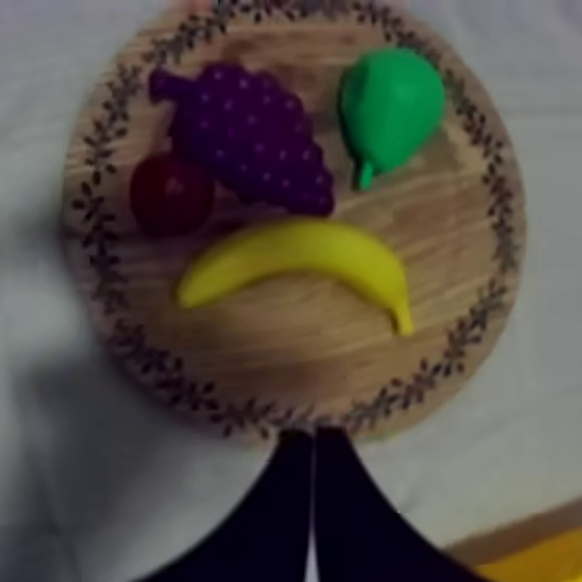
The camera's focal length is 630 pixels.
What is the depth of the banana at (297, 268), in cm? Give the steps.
Real size ≈ 12.3 cm
Edges: (198, 256), (404, 282)
Size in the image = √((404 - 198)² + (282 - 256)²) = 208 px
Depth = focal length × real size / size in the image = 630 × 12.3 / 208 = 37.3 cm
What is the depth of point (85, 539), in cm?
33.1
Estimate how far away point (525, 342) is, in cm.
44.0
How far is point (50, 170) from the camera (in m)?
0.33
